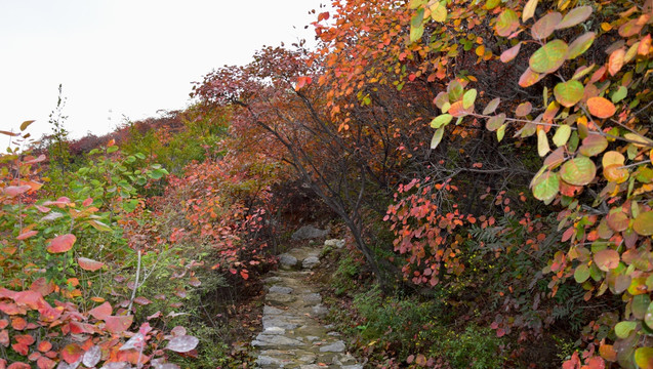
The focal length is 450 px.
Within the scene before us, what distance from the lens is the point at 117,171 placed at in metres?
3.50

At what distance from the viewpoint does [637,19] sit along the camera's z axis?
55.4 inches

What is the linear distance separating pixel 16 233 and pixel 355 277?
5525 mm

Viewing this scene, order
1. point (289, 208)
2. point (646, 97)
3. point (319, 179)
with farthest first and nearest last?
point (289, 208)
point (319, 179)
point (646, 97)

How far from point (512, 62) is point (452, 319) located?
2735mm

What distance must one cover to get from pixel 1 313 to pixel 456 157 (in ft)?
14.8

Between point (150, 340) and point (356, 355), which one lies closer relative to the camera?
point (150, 340)

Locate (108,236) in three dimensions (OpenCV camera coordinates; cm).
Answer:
(-151, 36, 314)

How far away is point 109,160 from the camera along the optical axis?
329 cm

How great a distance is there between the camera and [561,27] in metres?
1.25

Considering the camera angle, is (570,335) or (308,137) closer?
(570,335)

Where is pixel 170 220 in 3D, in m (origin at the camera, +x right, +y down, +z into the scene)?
(-2.10, 0.49, 6.11)

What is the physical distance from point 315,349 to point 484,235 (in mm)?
2598

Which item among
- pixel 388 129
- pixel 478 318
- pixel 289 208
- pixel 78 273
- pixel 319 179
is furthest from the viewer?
pixel 289 208

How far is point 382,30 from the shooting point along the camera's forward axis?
4363 mm

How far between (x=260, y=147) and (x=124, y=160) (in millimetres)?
3385

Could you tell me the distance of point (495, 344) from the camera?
4.04m

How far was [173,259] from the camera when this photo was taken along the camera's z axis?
4.01 m

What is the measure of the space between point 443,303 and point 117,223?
3512mm

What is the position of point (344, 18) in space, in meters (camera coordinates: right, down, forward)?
(0.20, -1.75, 4.82)

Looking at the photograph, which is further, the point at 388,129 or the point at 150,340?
the point at 388,129

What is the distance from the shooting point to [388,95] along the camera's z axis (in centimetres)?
541

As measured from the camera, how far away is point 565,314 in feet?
11.4
